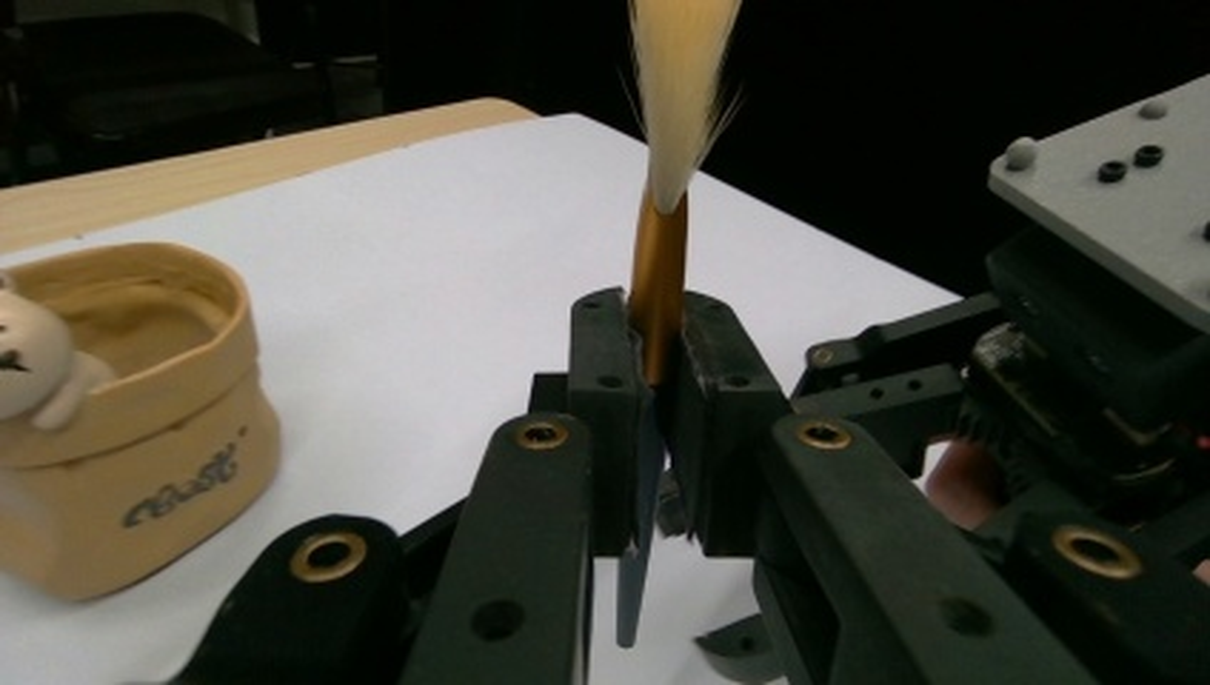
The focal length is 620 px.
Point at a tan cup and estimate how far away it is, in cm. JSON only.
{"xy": [129, 429], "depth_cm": 16.0}
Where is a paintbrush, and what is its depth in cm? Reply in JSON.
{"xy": [657, 269], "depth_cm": 9.4}
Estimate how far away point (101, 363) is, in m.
0.156
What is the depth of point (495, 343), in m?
0.309
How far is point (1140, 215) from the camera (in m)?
0.121
